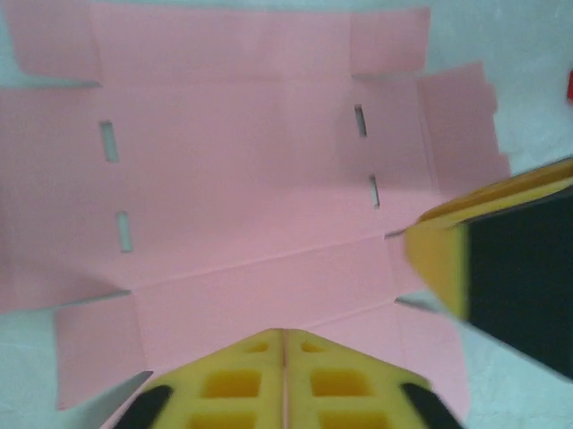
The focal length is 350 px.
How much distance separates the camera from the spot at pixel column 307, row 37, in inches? That's 8.5 inches.
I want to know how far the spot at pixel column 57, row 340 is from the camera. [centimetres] Estimated at 15.7 centimetres.
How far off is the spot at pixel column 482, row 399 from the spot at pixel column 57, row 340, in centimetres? About 25.8 centimetres.
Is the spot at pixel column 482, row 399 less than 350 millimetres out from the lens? Yes
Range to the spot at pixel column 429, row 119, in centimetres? I'd say 24.4 centimetres.
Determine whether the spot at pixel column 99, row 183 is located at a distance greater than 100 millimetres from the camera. Yes
